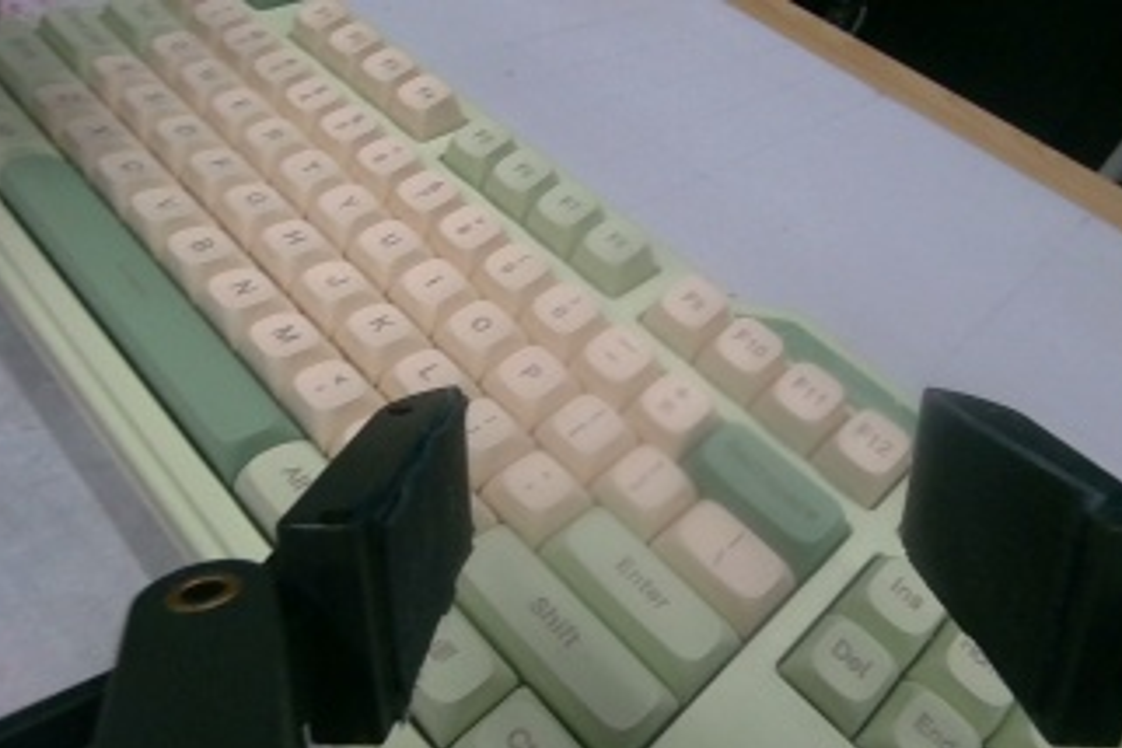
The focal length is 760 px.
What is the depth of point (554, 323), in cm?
18.7
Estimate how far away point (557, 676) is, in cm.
13.6
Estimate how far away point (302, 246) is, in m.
0.192
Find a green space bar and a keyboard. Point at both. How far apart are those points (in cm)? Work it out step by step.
Green space bar: at (235, 424), depth ≈ 15.7 cm
Keyboard: at (281, 242), depth ≈ 19.2 cm
Offset in the image plane ≈ 4.6 cm
Depth offset = 19.2 - 15.7 = 3.5 cm
Straight-line distance = √(offset in the image plane² + depth offset²) = √(4.6² + 3.5²) = 5.8 cm
